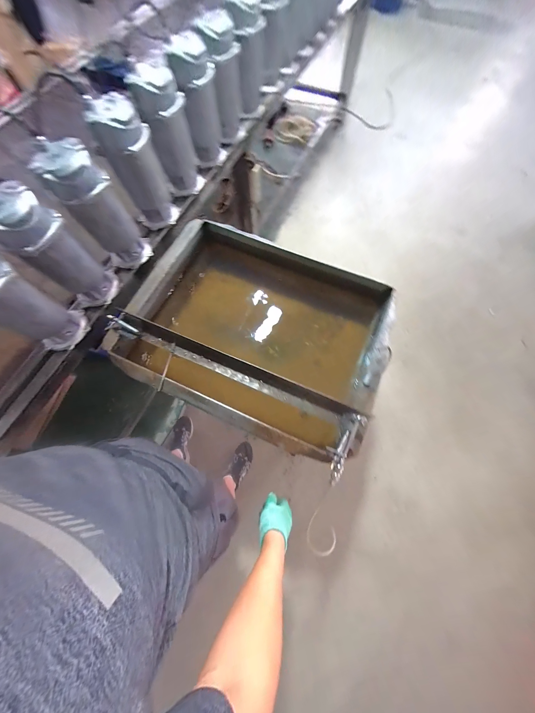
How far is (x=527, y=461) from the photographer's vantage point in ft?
4.42

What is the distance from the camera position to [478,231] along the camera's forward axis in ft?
6.02

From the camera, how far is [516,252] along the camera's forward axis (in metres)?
1.80

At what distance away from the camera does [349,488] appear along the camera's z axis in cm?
117.5

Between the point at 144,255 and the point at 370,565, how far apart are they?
167.8 centimetres

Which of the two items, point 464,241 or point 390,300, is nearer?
point 390,300

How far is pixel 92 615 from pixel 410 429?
1592 millimetres

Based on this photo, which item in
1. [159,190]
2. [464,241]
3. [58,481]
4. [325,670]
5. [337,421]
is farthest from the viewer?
[464,241]

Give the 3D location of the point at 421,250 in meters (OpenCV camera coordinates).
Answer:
(1.294, -0.897, 2.008)

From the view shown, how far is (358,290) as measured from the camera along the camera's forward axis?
2.769 ft

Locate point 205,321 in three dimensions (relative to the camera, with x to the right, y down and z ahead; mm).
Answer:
(-276, -157, 1064)

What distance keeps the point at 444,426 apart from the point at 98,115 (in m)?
1.93

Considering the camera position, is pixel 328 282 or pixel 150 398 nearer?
pixel 328 282

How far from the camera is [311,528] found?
110.2 cm

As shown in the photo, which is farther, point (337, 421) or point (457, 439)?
point (457, 439)

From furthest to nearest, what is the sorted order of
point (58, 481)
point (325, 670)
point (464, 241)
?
point (464, 241)
point (325, 670)
point (58, 481)

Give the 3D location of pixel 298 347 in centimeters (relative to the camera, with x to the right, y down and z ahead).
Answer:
(11.3, -3.3, 87.3)

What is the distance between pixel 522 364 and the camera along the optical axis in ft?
4.82

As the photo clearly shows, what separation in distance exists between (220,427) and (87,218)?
1.10m

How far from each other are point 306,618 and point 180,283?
5.124ft

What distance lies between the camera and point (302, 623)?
1086 millimetres

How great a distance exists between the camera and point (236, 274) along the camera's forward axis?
1003 mm

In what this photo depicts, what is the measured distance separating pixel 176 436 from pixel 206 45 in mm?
1555
